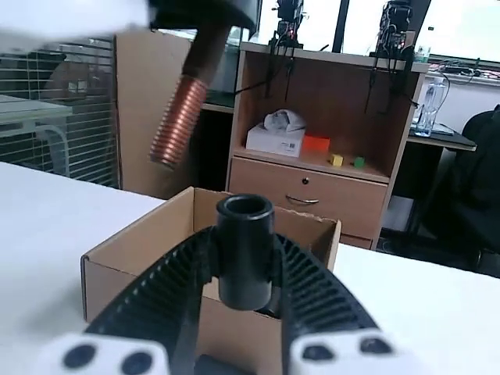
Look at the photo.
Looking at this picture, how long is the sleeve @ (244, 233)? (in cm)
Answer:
4
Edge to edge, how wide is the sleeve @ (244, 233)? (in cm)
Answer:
2
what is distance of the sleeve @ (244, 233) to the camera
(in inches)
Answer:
5
